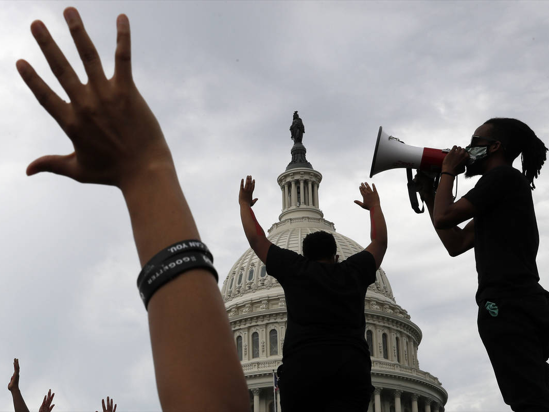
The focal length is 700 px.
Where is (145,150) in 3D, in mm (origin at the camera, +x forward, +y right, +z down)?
(1689, -309, -133)

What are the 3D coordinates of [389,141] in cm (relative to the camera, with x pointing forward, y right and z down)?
(602, 98, -55)

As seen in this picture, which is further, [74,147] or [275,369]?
[275,369]

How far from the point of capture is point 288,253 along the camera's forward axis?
4696 mm

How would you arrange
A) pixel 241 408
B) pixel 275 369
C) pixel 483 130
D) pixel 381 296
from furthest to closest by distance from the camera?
pixel 381 296 → pixel 275 369 → pixel 483 130 → pixel 241 408

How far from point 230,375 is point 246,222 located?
3.86 meters

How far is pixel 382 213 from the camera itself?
5531mm

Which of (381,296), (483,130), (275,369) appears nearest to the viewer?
(483,130)

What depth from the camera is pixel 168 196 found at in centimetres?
164

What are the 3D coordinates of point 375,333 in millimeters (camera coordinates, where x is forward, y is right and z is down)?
(72848, 10408, 13144)

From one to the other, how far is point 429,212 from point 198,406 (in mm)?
4188

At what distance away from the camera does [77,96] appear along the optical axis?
1670mm

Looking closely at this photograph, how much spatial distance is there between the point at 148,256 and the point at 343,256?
2881 inches

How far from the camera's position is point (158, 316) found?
1.53 meters

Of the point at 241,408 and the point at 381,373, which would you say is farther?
the point at 381,373

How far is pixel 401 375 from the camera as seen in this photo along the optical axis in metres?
68.6

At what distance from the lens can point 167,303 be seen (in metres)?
1.54

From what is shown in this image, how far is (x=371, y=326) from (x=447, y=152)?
69.1 meters

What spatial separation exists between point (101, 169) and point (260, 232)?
350 centimetres

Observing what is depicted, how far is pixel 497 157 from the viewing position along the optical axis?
188 inches

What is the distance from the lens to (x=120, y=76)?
65.0 inches

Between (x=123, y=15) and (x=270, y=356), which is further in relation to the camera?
(x=270, y=356)

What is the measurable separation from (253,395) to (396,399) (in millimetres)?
13891
